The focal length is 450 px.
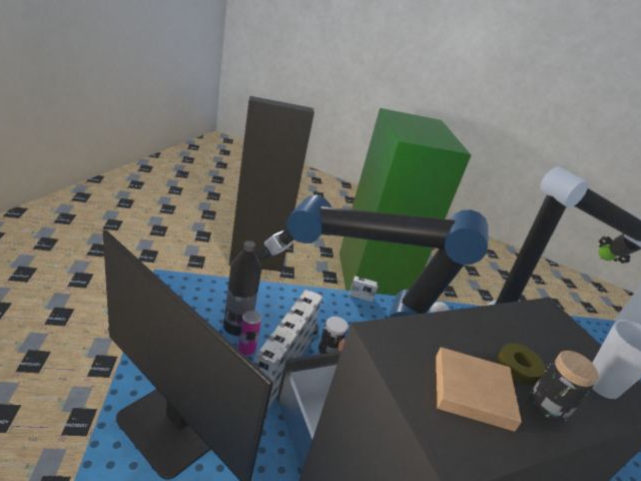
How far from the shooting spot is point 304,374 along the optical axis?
1.153 m

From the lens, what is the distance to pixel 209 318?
55.78 inches

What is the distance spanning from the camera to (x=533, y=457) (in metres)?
0.604

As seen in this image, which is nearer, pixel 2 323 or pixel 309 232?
pixel 309 232

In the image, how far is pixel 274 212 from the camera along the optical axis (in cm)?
290.6

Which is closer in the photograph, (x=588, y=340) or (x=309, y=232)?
(x=588, y=340)

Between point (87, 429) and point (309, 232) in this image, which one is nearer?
point (309, 232)

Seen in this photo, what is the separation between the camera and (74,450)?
1905 millimetres

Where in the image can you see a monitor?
(181, 375)

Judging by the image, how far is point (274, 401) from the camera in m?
1.213

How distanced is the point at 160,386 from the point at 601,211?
128.8cm

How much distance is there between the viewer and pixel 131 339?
1075mm

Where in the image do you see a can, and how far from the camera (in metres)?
(249, 332), 1.268 metres

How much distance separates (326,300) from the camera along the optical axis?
63.00 inches

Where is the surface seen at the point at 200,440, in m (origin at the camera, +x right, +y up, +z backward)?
(-0.281, -0.469, -1.073)

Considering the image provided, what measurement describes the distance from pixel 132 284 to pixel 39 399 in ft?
4.953

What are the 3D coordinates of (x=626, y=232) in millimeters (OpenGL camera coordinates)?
(967, 24, -1402)

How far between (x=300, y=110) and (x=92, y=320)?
1616mm

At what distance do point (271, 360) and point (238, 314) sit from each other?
282 millimetres

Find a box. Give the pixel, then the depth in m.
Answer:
(364, 289), 1.620 m
